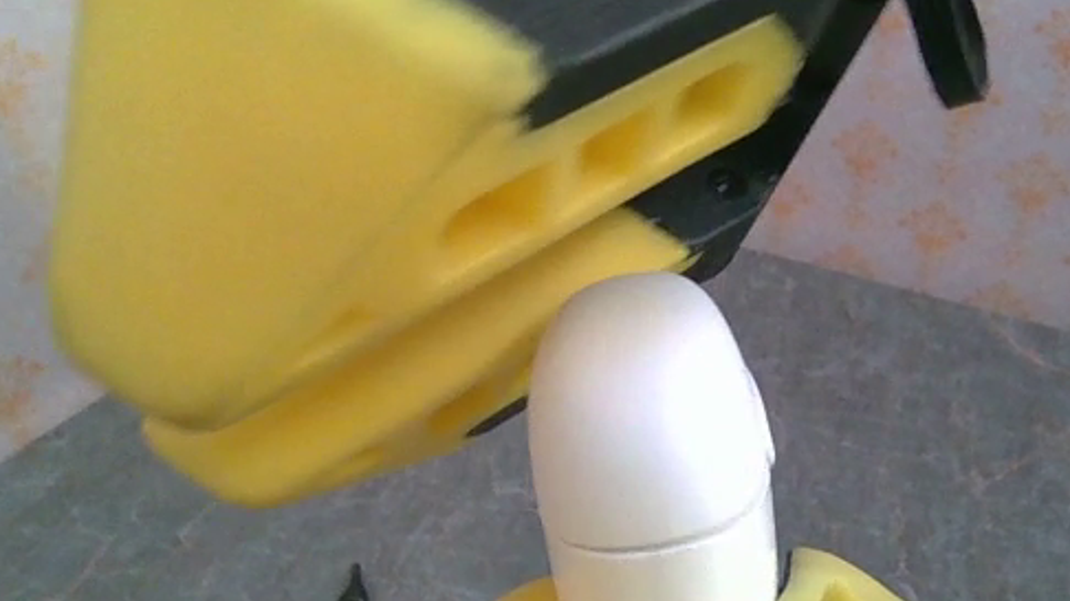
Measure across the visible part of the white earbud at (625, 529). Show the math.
Physical span ≈ 2.0 cm
Endpoints: (547, 544), (770, 504)
Span in the image = √((770 - 547)² + (544 - 504)²) = 227 px
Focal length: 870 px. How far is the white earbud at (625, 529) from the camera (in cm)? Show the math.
Distance from the camera = focal length × physical span / span in the image = 870 × 2.0 / 227 = 7.7 cm
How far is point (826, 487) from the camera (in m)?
0.550
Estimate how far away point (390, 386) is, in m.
0.091
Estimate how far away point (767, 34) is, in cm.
7.2
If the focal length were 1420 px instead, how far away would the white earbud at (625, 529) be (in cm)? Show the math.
Distance from the camera = focal length × physical span / span in the image = 1420 × 2.0 / 227 = 12.5 cm
